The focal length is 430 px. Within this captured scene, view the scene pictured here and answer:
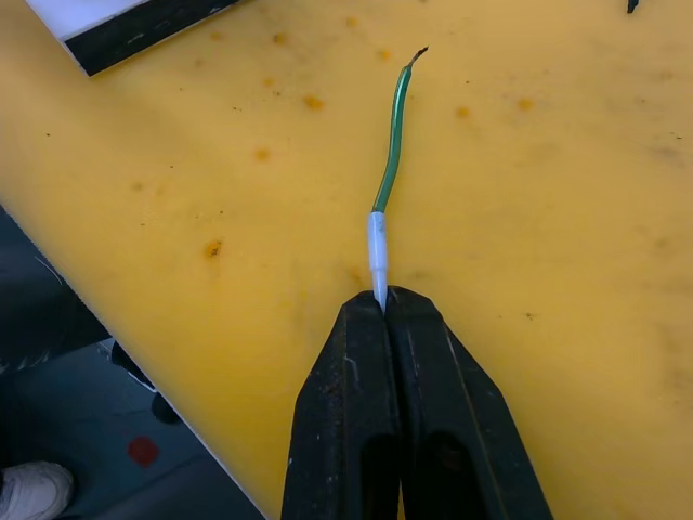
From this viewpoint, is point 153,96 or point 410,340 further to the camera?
point 153,96

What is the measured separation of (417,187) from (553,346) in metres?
0.05

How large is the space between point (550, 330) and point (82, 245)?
0.12 m

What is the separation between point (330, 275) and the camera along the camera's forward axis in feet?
0.35

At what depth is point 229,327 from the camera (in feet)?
0.33

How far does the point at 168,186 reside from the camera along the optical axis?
11.7 cm

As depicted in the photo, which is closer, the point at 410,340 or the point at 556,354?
the point at 410,340

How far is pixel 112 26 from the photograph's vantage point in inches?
5.02

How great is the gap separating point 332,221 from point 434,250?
0.03 metres

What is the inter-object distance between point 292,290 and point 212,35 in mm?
97

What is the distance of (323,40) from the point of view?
0.465ft

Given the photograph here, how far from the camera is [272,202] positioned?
115 mm

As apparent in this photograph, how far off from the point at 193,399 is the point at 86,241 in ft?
0.17

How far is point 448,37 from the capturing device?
5.55 inches

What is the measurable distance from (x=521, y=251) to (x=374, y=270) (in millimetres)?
40

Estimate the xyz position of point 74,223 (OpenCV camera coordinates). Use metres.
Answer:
(-0.072, -0.010, 0.112)

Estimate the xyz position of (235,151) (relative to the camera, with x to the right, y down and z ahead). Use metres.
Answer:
(-0.032, -0.032, 0.123)

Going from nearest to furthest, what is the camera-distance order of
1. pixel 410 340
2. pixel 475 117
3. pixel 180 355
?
pixel 410 340
pixel 180 355
pixel 475 117

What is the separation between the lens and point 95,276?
0.11m

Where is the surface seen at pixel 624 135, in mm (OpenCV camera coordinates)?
(86, -38, 128)

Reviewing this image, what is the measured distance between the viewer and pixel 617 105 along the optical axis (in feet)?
0.43

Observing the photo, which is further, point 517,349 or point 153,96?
point 153,96

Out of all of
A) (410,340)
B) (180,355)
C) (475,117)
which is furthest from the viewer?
(475,117)
